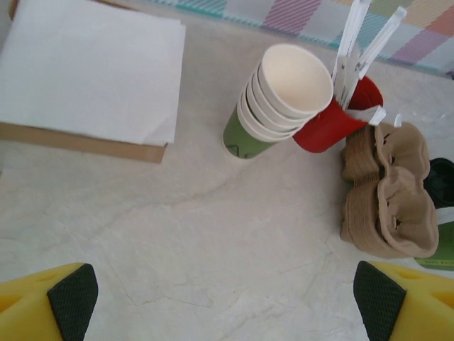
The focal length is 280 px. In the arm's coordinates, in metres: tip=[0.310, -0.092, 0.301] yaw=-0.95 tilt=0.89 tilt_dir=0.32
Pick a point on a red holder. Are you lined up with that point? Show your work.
Red holder: pixel (333, 124)
Going straight down, the gripper lands at: (145, 283)
Error right in the picture ≈ 0.240 m
Error up in the picture ≈ 0.214 m
Picture right, in the arm's axes = (cos(yaw), sin(yaw)) = (cos(-0.95), sin(-0.95)) = (0.582, -0.813)
Picture up, in the arm's axes = (-sin(yaw), cos(yaw)) = (0.813, 0.582)
Move = error right × picture right + error up × picture up = 0.240 × (0.582, -0.813) + 0.214 × (0.813, 0.582) = (0.314, -0.071) m
Target = tip + move = (0.310, -0.092) + (0.314, -0.071) = (0.624, -0.163) m
Length of the move = √(0.314² + (-0.071)²) = 0.322 m
Lined up (within 0.02 m)? 0.322 ≥ 0.02, so no
